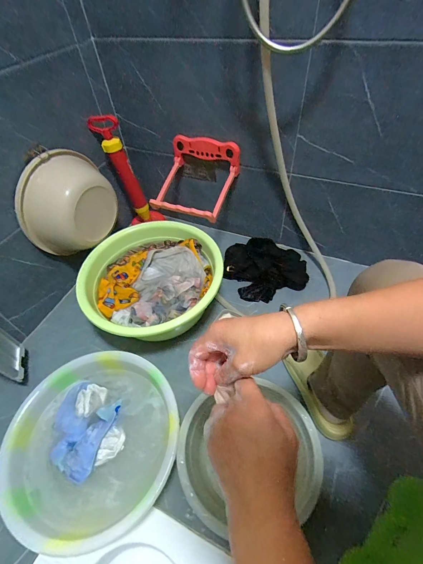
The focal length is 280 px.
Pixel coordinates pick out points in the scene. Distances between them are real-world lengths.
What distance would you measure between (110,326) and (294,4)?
784mm

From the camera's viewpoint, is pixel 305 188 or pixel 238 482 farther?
pixel 305 188

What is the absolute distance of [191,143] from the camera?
2.884ft

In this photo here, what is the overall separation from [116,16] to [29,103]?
317 millimetres

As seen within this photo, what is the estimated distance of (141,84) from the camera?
84.2 centimetres

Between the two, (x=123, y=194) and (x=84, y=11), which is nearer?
(x=84, y=11)

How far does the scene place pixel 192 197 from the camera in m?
1.050

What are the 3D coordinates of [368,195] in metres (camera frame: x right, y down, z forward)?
(0.446, -0.245, 0.795)

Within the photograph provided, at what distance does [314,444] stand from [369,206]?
0.655m

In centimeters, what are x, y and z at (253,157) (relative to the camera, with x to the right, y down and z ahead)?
(12.7, -37.6, 84.2)

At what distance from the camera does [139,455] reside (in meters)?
0.598

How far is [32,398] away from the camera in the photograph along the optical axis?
2.129 feet

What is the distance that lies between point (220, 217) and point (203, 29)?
538mm

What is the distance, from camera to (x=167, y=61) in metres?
0.754

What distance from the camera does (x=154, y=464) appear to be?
58.8 centimetres

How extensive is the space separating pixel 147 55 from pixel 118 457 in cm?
100.6

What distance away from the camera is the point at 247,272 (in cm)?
94.8

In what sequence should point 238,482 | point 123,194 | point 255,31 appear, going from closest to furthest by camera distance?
1. point 238,482
2. point 255,31
3. point 123,194

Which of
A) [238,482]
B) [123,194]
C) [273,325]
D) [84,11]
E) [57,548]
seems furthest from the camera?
[123,194]

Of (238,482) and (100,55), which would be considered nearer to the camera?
(238,482)

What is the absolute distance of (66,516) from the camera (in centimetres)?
52.6

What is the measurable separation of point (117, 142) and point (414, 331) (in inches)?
36.59

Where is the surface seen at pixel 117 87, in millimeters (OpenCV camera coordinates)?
(-294, -611, 879)
